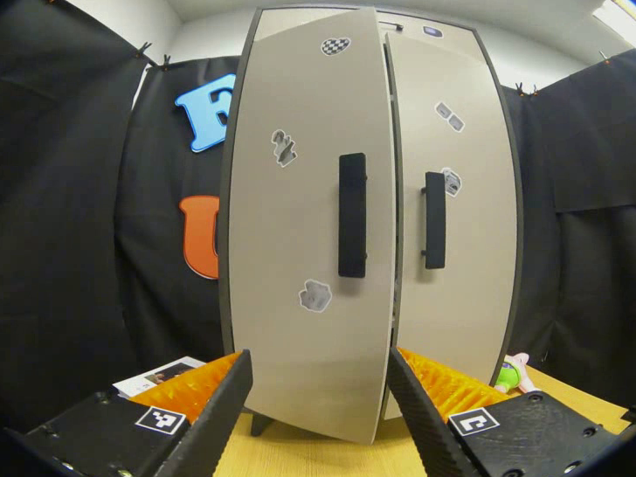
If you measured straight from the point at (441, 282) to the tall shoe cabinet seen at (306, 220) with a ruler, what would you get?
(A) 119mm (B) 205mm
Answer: B
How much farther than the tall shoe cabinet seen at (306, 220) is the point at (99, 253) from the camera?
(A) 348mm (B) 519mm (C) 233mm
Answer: A
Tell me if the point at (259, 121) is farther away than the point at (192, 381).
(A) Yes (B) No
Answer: A
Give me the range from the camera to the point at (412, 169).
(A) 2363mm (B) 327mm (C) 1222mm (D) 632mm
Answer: B
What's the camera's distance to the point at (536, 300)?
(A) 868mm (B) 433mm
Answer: A
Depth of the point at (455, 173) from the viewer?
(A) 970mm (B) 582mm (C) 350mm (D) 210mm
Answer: C
